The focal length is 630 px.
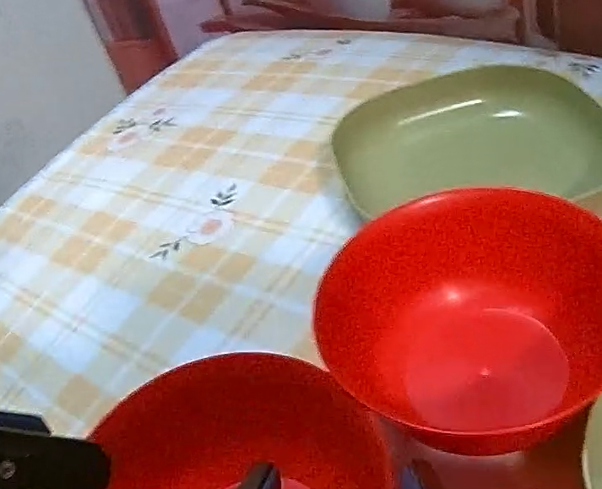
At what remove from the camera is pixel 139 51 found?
912 mm

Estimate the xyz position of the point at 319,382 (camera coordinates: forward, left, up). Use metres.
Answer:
(0.206, -0.006, -0.045)

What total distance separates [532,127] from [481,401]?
18.7cm

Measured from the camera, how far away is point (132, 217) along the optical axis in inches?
16.08

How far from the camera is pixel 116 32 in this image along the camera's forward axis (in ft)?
2.999

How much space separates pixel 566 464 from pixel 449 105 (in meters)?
0.235

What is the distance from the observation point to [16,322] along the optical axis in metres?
0.366

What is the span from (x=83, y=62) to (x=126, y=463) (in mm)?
1019

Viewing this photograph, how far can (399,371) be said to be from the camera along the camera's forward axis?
9.52 inches

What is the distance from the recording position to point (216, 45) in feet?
2.019

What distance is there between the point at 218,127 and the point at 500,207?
272 mm

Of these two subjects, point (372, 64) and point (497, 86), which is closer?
point (497, 86)

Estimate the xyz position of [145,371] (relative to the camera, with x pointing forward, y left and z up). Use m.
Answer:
(0.301, 0.077, -0.061)

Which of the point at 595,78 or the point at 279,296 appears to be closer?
the point at 279,296

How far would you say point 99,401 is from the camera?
0.294m

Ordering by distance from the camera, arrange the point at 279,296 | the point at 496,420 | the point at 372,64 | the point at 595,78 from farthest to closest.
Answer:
the point at 372,64, the point at 595,78, the point at 279,296, the point at 496,420

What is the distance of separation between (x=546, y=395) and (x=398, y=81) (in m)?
0.288

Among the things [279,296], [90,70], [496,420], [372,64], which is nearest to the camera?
[496,420]

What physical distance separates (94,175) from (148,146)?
47 mm

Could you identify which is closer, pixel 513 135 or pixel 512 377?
pixel 512 377

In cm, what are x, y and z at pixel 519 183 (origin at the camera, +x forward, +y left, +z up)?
(31.9, -11.4, 3.4)

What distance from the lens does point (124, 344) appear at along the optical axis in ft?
1.049

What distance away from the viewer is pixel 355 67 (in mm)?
484
